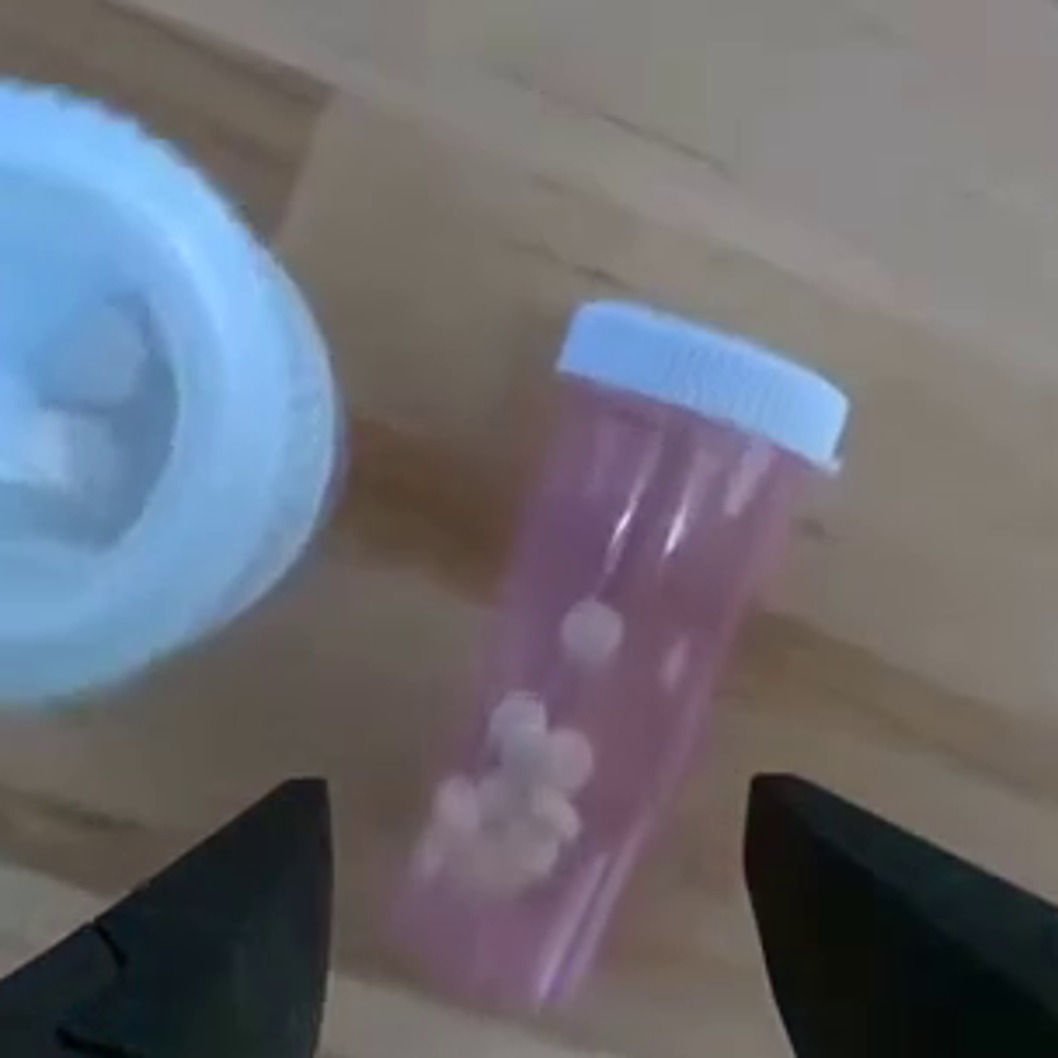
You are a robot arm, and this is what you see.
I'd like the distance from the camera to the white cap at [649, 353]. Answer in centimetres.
About 11.0 centimetres.
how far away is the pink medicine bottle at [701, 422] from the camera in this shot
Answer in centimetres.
12.1 centimetres.
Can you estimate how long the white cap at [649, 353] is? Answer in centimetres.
Around 2.9 centimetres long.
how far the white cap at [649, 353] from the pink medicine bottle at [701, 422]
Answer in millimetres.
About 14 millimetres.
